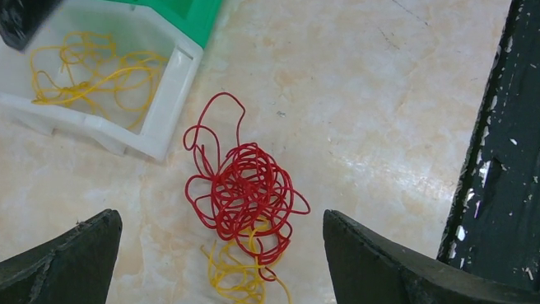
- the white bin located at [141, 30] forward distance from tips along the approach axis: 24 centimetres
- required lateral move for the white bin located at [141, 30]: left
